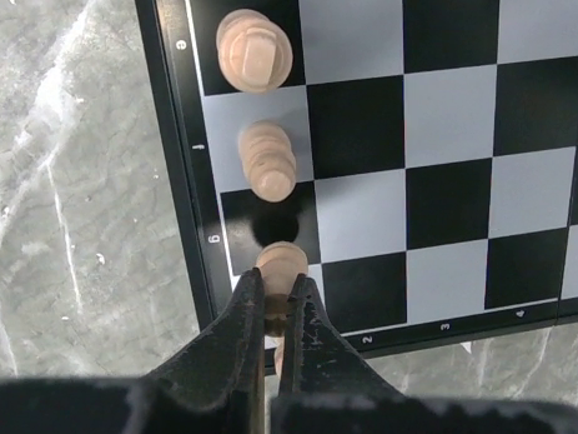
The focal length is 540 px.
Question: Estimate the distance that separates the point at column 516, row 6 and the light tan chessman at column 282, row 260.
Answer: about 10.8 cm

Question: distance from camera to the chessboard at column 529, row 145?
Answer: about 18.5 cm

Question: Please tell me the depth of the point at column 251, row 149 as seen from the camera.
Answer: about 15.0 cm

Question: distance camera the light tan chessman at column 282, row 260
Answer: about 15.1 cm

Question: need distance the point at column 573, row 206 to the chessboard at column 529, row 145
Answer: about 3.3 cm

